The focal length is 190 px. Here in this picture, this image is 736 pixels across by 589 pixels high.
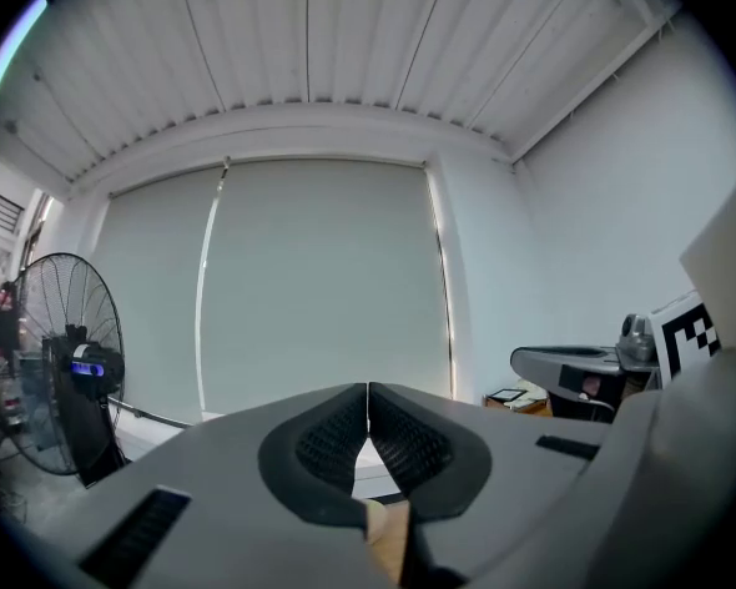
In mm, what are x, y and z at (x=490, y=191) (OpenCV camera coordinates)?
(1145, -955, 1445)

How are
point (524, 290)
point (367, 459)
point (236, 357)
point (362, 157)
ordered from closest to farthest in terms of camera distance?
point (367, 459), point (236, 357), point (524, 290), point (362, 157)

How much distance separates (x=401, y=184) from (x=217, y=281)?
67.10 inches

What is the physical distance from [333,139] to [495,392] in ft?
7.87

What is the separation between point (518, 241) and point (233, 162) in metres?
2.70

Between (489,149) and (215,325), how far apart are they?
294.5 centimetres

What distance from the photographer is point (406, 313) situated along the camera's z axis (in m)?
1.36

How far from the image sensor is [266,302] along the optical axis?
1216 millimetres

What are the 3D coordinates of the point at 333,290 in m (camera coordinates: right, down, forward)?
(-0.239, -0.030, 1.304)

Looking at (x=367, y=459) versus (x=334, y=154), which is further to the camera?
(x=334, y=154)

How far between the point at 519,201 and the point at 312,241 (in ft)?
6.76

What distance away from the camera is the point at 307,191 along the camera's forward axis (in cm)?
138.8

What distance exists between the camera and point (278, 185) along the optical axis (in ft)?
4.46

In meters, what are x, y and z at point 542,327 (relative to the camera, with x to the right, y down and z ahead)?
(1.518, 0.298, 1.299)

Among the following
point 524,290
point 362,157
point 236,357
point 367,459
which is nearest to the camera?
point 367,459

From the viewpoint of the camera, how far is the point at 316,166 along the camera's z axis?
1439mm

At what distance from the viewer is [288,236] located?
1309 mm

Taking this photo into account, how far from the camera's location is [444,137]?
139.7cm

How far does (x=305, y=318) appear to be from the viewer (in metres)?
1.24

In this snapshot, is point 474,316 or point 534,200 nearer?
point 474,316

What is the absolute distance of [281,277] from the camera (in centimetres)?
125.7

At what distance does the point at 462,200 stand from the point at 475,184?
320 millimetres

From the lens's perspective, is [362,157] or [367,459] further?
[362,157]
